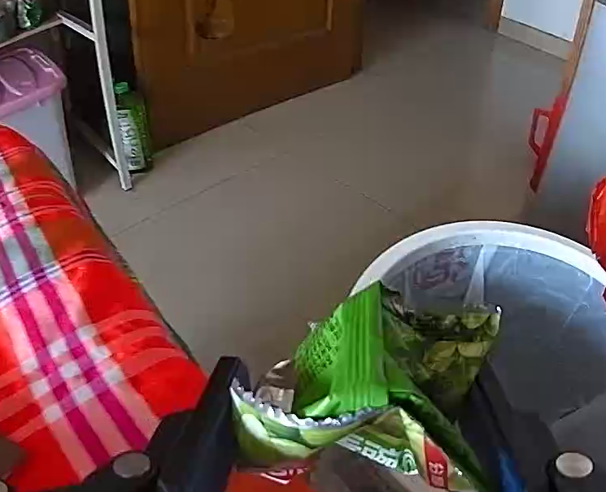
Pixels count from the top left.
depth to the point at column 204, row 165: 124cm
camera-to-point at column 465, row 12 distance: 252cm
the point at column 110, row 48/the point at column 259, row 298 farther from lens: the point at column 110, row 48
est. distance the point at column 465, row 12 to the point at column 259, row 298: 234cm
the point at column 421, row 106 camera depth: 156cm
